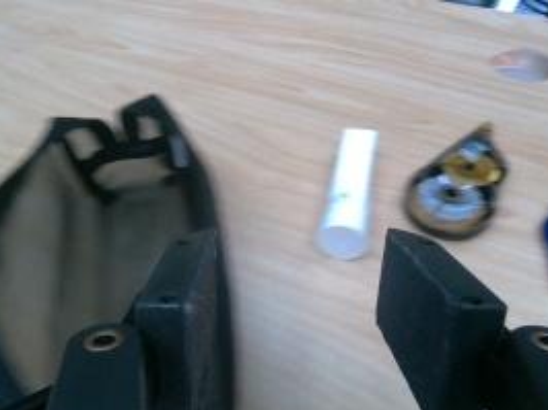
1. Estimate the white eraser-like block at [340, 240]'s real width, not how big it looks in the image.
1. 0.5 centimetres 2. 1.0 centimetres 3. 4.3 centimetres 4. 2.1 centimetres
4
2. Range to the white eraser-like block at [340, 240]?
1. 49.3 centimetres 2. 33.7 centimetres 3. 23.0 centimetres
3
